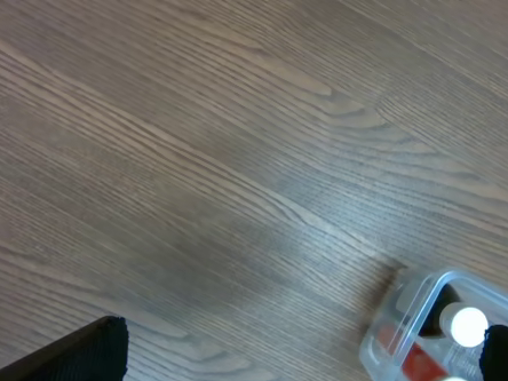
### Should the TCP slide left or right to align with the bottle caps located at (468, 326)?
Right

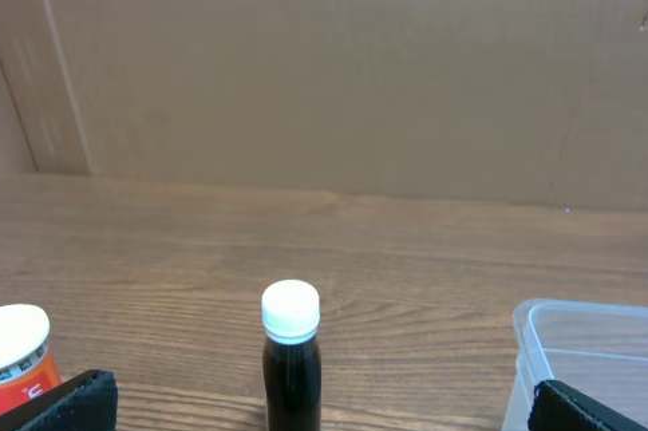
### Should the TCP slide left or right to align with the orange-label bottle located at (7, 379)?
Left

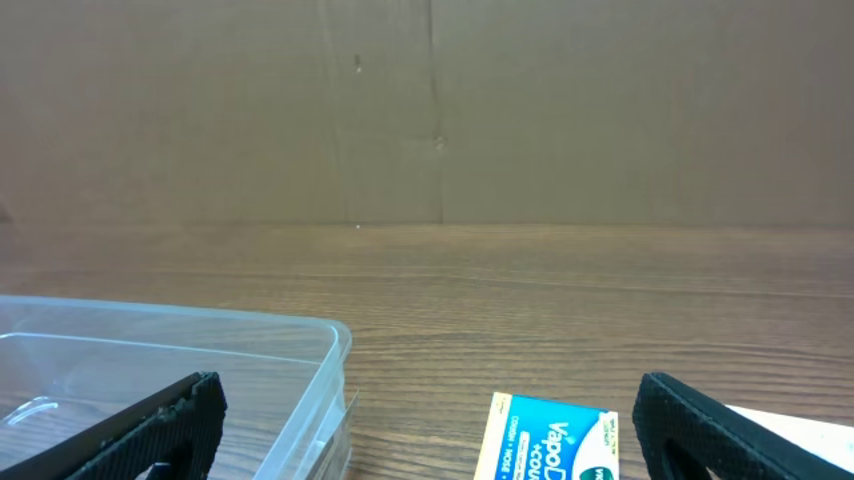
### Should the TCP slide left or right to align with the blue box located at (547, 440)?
Right

